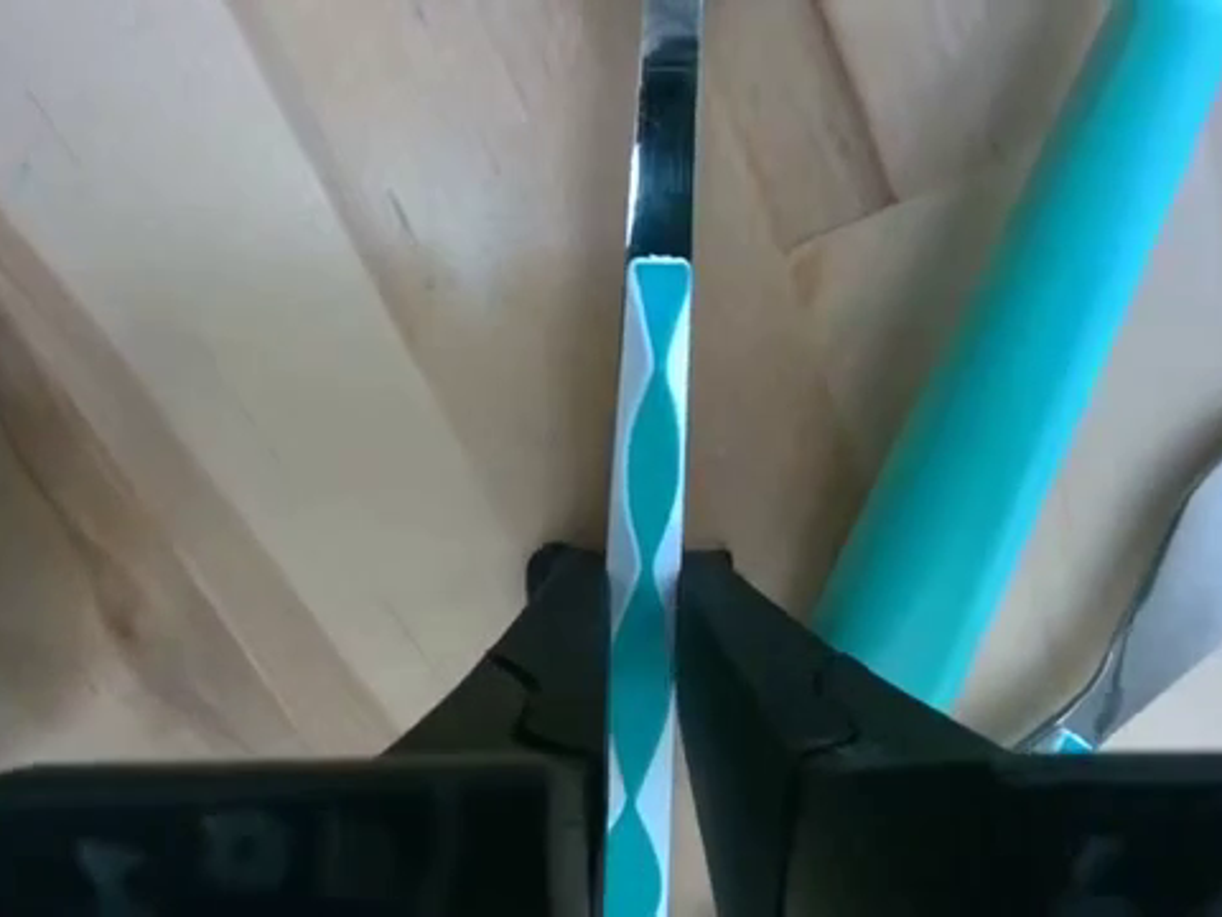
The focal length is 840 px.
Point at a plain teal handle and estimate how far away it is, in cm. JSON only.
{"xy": [943, 531], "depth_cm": 8.3}
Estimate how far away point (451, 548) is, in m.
0.101
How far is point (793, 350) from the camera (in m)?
0.088
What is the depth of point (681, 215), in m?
0.081
